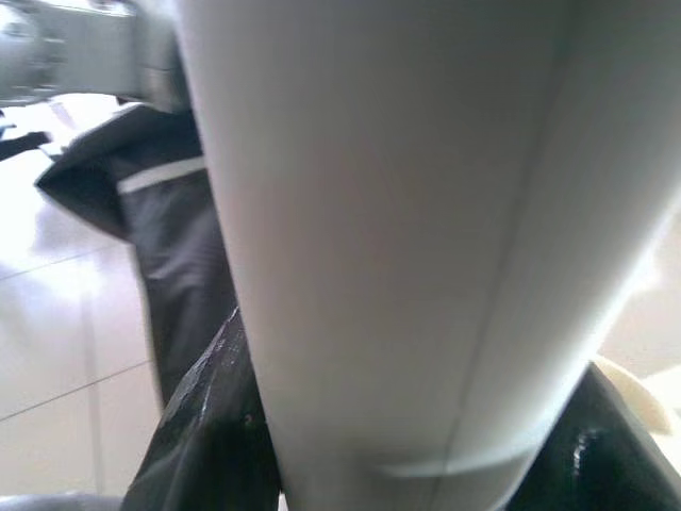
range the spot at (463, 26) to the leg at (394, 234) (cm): 2.2
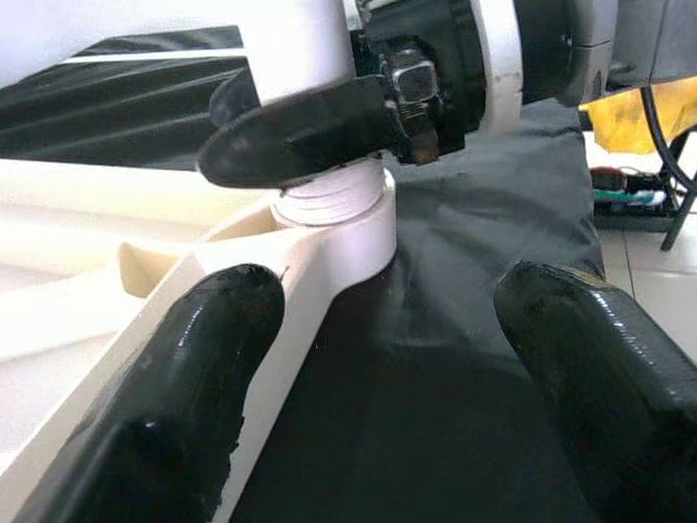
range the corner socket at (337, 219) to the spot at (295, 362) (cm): 5.9
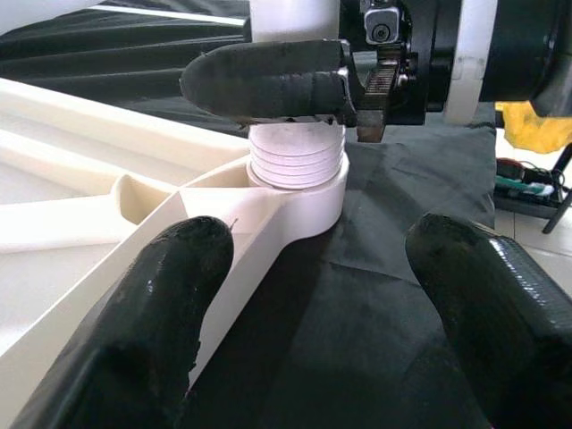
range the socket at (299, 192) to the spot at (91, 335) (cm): 13.7
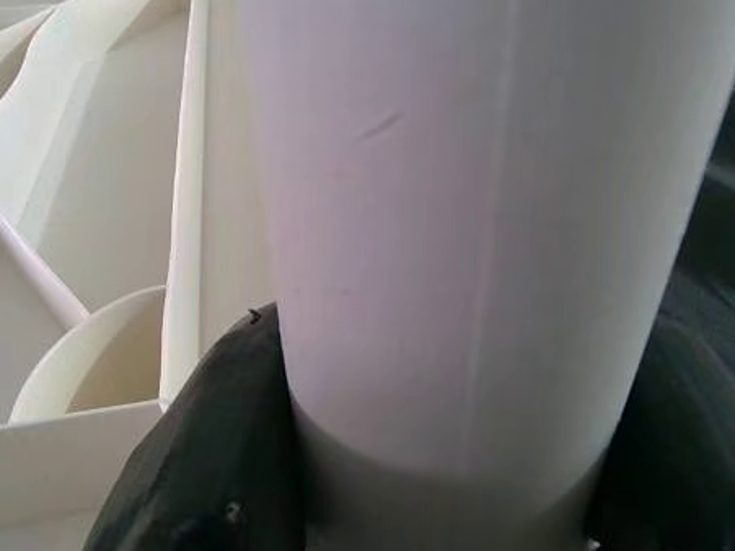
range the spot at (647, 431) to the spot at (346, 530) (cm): 3.3
